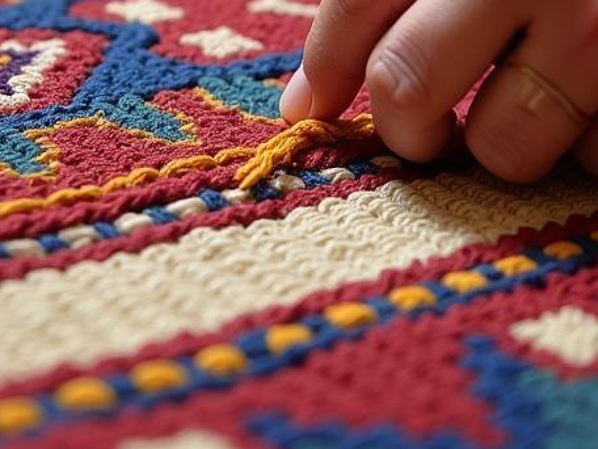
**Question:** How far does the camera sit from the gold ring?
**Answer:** 17.6 in

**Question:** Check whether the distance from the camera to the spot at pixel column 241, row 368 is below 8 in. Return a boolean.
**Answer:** false

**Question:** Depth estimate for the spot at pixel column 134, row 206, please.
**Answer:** 17.5 in

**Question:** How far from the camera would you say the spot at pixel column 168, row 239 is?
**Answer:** 17.2 in

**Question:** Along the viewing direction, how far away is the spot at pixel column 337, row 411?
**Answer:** 15.4 in

